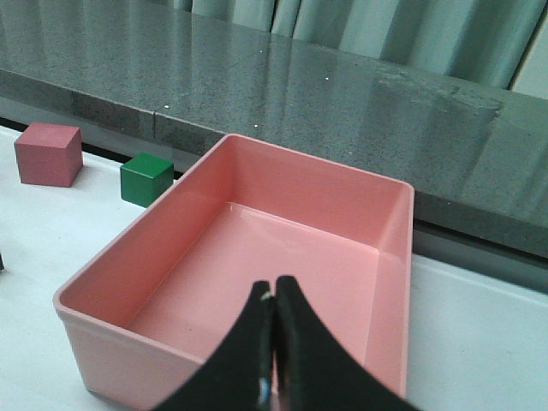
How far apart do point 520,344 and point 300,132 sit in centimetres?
36.4

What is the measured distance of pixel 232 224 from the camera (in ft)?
1.763

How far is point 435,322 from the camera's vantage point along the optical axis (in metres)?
0.461

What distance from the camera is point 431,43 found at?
104.3cm

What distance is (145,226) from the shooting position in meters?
0.373

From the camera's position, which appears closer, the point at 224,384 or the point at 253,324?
the point at 224,384

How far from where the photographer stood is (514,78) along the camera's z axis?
3.388 ft

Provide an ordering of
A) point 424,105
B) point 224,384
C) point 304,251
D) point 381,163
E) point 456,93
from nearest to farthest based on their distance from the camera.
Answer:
point 224,384 → point 304,251 → point 381,163 → point 424,105 → point 456,93

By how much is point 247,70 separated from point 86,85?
301 millimetres

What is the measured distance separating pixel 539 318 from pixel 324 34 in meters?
0.834

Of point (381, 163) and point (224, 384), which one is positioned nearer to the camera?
point (224, 384)

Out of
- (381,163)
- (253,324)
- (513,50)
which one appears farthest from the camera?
(513,50)

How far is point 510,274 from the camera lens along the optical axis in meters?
0.536

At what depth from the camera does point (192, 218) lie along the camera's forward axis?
0.472 m

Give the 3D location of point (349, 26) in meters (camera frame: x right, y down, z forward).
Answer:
(0.199, -0.430, 1.077)

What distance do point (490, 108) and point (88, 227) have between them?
79.1cm

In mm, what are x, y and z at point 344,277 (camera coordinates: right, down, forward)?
(85, 96, 491)

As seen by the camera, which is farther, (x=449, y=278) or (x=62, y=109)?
(x=62, y=109)

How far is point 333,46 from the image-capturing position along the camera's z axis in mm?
1107

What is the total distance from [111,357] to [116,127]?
380 millimetres

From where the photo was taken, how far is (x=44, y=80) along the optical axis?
1.937ft

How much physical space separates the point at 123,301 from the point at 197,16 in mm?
919

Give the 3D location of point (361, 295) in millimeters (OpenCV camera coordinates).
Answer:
(101, 111, 470)
